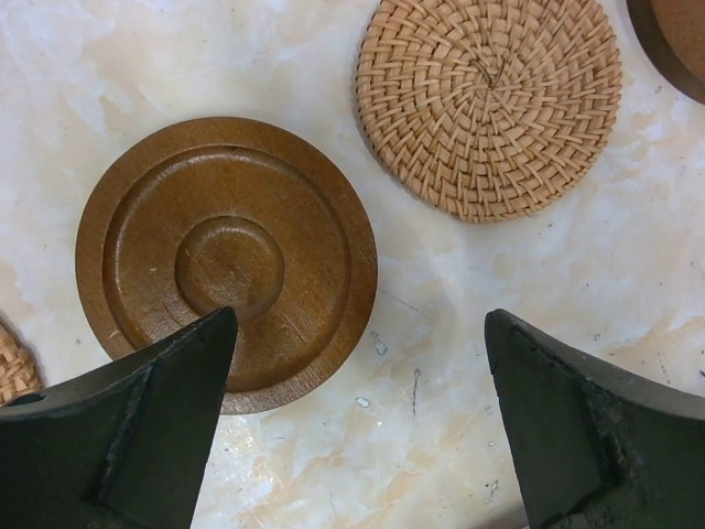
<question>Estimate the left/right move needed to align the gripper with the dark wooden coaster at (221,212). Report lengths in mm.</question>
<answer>Left 51 millimetres.</answer>
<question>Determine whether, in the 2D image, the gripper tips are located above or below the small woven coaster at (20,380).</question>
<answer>Above.</answer>
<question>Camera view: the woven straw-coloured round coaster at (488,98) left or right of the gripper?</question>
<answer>Right.</answer>
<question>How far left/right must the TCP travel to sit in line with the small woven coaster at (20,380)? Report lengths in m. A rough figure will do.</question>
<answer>Left 0.13 metres.</answer>
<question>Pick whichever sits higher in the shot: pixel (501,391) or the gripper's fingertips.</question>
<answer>The gripper's fingertips.</answer>
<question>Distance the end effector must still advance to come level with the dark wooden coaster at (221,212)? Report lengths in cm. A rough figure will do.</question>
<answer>3 centimetres.</answer>
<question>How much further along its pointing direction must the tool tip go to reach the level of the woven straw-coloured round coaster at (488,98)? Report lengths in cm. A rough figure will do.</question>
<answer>7 centimetres.</answer>
